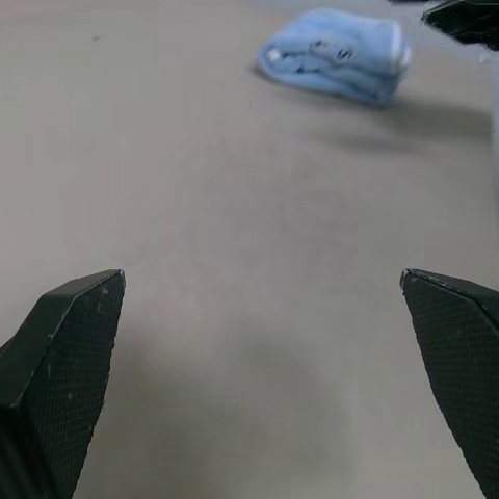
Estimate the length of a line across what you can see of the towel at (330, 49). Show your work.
Actual span: about 13.0 cm
Edges: (274, 36), (408, 69)
Apparent span = sqrt((408 - 274)^2 + (69 - 36)^2) = 138 px
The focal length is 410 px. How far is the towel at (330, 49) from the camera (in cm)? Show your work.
Distance = focal length * actual span / apparent span = 410 * 13.0 / 138 = 38.6 cm
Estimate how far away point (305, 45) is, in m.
0.382
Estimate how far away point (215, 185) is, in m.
0.269
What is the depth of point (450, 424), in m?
0.081
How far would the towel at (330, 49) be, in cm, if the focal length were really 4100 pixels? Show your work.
Distance = focal length * actual span / apparent span = 4100 * 13.0 / 138 = 386.2 cm
